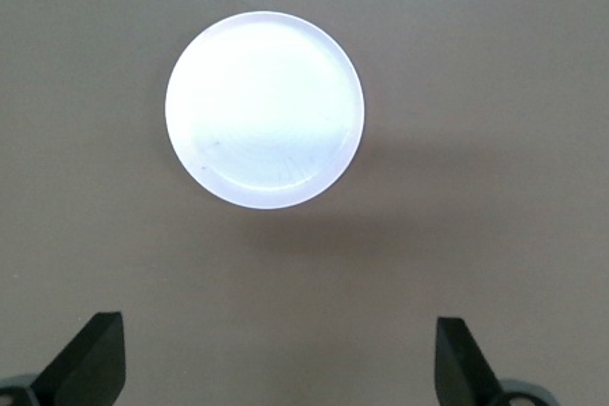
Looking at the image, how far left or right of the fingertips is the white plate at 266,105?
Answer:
It's 3.7 centimeters left.
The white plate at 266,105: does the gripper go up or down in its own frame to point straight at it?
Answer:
It's up in the gripper's frame.
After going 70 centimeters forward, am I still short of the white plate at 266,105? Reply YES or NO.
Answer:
NO
